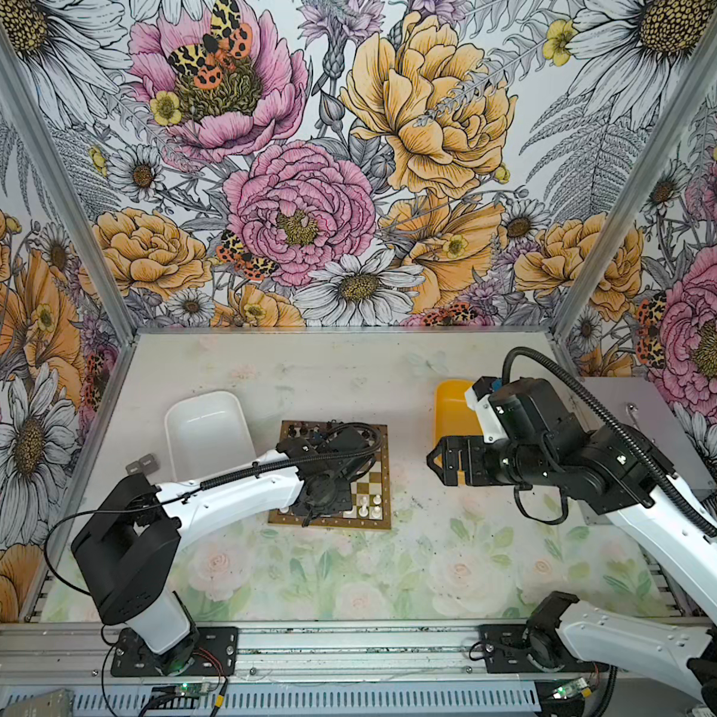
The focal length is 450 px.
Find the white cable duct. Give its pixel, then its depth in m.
(492, 701), 0.713 m
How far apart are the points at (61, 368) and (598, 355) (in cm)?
125.2
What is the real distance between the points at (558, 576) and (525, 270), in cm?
71.2
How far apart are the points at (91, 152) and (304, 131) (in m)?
0.43
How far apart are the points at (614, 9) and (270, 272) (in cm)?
81.4
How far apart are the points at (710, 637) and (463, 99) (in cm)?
89.5
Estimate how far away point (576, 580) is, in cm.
83.5
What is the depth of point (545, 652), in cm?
66.3
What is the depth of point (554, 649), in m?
0.66
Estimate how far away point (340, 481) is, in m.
0.77
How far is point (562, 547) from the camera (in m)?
0.86
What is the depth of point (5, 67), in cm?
77.9
